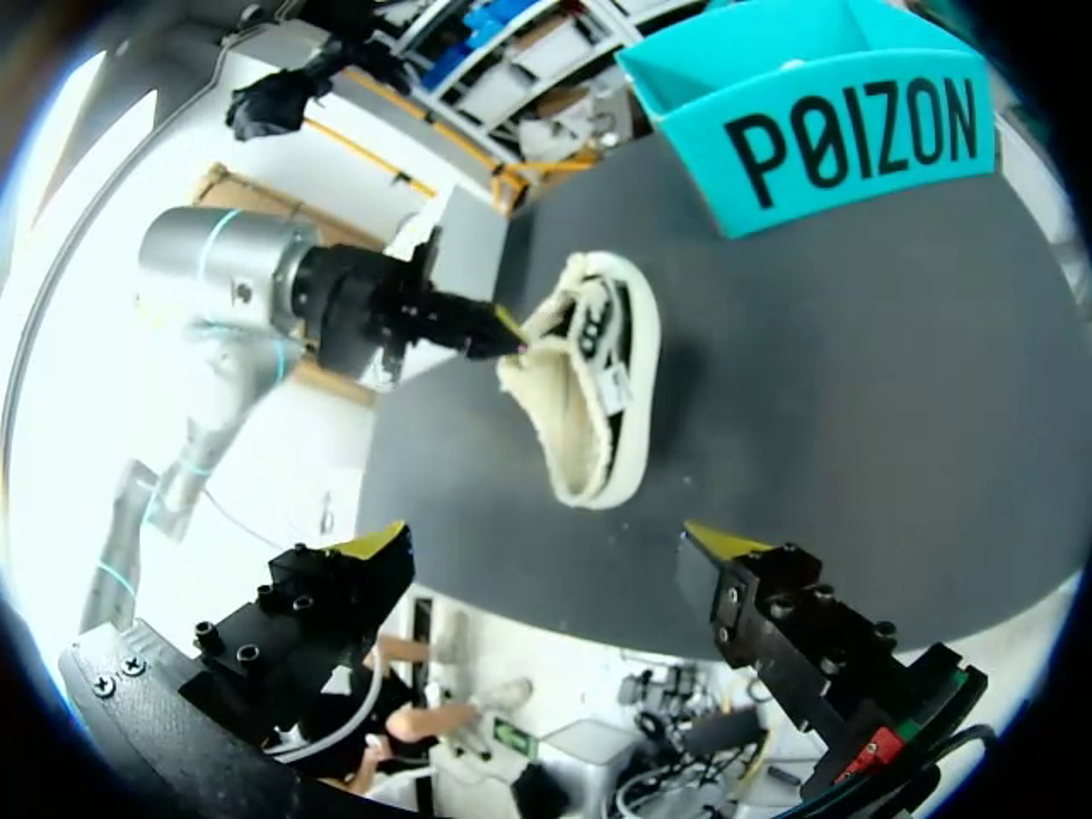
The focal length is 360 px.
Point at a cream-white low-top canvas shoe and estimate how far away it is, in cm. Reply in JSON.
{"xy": [589, 384], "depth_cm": 26.5}
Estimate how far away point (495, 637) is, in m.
1.28
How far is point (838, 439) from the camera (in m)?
0.20
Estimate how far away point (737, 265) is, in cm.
29.1
